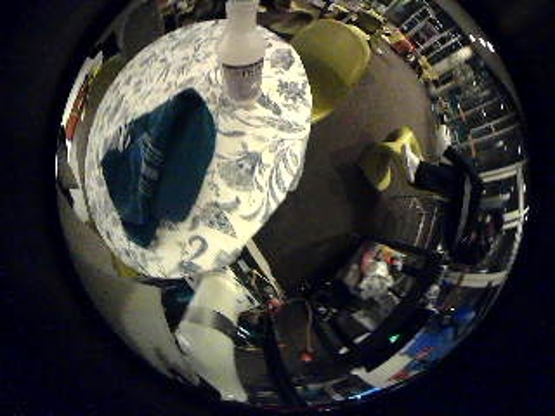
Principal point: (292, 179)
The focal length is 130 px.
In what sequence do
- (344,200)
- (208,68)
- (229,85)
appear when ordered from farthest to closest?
(344,200) > (208,68) > (229,85)

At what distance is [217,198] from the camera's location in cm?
22.5

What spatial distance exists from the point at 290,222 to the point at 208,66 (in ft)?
3.576

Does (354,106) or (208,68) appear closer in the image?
(208,68)

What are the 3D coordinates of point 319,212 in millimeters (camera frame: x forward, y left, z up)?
(1148, -241, -352)

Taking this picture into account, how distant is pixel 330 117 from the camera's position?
1368 mm

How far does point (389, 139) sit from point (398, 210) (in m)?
1.085

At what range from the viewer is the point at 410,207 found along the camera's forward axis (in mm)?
1632

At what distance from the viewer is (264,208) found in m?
0.245

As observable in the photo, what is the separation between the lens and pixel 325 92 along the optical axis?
0.630 meters

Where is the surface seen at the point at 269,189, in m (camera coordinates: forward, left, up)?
(0.253, 0.047, -0.032)

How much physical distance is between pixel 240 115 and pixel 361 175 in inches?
55.89

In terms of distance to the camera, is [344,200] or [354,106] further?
[354,106]

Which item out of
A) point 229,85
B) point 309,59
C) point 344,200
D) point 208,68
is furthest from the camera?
point 344,200

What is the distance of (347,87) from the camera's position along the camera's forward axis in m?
0.545

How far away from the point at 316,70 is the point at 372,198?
1414 mm

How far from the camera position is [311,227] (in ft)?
3.601

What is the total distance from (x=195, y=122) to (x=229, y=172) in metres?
0.112

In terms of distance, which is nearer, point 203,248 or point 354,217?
point 203,248

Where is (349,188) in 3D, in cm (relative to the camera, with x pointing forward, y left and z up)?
(128.7, -57.9, -14.9)

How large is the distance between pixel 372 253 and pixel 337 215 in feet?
1.562

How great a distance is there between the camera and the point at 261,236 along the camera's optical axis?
960 millimetres

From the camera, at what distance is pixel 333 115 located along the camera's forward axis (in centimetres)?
139.0
